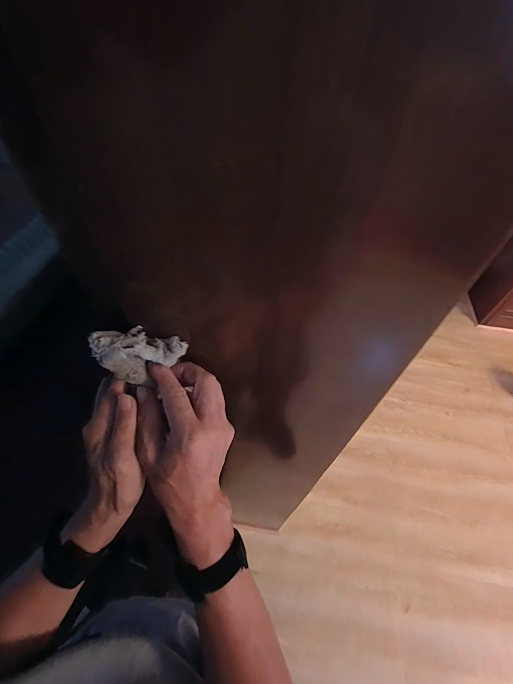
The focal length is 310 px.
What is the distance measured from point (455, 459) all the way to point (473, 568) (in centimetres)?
41.6

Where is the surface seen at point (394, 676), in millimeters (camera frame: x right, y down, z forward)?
(450, 1088, 1017)

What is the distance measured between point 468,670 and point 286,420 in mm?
991

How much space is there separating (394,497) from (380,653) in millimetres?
515

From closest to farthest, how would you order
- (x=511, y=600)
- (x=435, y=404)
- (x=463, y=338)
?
(x=511, y=600) → (x=435, y=404) → (x=463, y=338)

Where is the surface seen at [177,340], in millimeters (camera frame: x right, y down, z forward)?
(-78, -1, 309)

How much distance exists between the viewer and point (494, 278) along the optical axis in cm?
176.1

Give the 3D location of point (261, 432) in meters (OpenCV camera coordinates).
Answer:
(0.024, 0.413, 1.427)

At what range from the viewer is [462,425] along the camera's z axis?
1.55 m

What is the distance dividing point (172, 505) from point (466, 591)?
145.3cm

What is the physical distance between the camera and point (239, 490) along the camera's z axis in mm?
1363

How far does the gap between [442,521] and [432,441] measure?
34.2cm

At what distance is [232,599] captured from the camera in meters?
0.29

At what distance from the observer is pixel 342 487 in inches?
53.92

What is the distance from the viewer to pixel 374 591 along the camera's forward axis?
45.76 inches

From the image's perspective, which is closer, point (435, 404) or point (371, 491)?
point (371, 491)

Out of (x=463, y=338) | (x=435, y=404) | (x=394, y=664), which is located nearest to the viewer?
(x=394, y=664)

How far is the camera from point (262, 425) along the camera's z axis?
1432mm

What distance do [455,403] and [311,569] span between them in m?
1.06

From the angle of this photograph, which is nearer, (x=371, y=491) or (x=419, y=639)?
(x=419, y=639)

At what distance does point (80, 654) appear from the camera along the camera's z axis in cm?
28.3

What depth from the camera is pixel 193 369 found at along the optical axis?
0.32 meters

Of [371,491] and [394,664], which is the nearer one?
[394,664]
